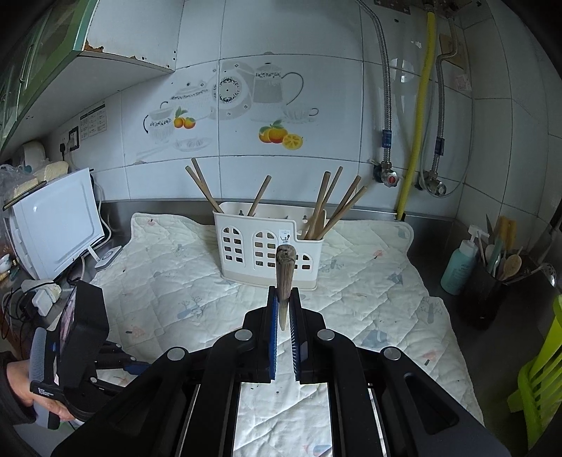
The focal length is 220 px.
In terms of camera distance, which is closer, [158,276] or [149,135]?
[158,276]

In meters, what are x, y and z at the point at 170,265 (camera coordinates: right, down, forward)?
(-0.251, 0.061, 0.450)

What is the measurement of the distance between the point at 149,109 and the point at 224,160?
27.8 cm

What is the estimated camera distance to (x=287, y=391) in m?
0.223

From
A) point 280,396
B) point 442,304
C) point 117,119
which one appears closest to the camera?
point 280,396

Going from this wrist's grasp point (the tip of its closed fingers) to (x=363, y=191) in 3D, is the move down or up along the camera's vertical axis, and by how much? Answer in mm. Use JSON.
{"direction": "up", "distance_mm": 101}

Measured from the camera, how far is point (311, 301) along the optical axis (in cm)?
37.3

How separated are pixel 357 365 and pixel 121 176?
74.4 centimetres

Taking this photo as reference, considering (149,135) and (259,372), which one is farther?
(149,135)

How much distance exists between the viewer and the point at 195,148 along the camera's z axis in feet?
1.562

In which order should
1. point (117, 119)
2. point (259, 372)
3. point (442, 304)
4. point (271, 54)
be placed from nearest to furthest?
point (259, 372) → point (442, 304) → point (271, 54) → point (117, 119)

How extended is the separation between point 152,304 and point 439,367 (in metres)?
0.504

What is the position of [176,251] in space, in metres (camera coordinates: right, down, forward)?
(-0.264, 0.030, 0.507)

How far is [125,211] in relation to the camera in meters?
0.564

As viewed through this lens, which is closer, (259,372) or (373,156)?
(259,372)

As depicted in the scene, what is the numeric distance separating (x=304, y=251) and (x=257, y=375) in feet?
1.000

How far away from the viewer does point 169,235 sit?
1.797 ft

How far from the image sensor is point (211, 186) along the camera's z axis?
0.521 metres

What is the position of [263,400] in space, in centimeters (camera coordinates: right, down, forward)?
(-2.1, 19.7, 21.1)

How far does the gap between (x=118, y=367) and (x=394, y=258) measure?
586mm

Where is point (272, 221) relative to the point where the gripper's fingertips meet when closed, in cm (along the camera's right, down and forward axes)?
(-1.3, -6.4, 21.4)

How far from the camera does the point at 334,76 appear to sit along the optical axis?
1.199 ft

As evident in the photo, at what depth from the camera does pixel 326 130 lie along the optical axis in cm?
42.9

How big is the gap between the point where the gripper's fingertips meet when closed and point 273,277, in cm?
27.0

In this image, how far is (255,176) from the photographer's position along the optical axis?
0.499 m

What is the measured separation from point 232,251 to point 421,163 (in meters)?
0.466

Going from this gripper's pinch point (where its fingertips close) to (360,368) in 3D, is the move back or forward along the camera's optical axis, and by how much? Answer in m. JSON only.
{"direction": "back", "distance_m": 0.070}
